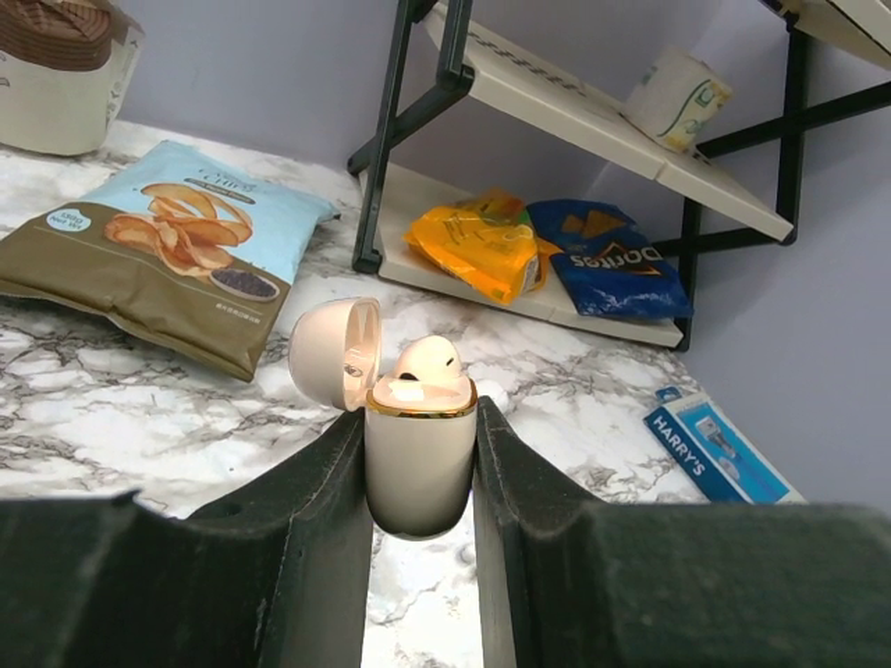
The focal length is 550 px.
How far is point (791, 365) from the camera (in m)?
0.73
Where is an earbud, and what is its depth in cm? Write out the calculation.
Position in the image: (432, 361)
Opposite edges: (398, 359), (460, 359)
Apparent size = 460 - 398 = 62 px
True size ≈ 1.5 cm
Distance = focal length × true size / apparent size = 550 × 1.5 / 62 = 13.3 cm
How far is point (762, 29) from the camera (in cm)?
76.8
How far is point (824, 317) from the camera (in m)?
0.70
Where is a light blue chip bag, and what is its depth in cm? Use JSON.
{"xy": [184, 251], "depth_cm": 42.4}
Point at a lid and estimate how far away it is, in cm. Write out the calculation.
Position in the image: (336, 340)
Opposite edges: (334, 301), (334, 407)
Apparent size = 407 - 301 = 106 px
True size ≈ 2.3 cm
Distance = focal length × true size / apparent size = 550 × 2.3 / 106 = 11.9 cm
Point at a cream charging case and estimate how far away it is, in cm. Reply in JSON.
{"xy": [419, 423], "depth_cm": 10.3}
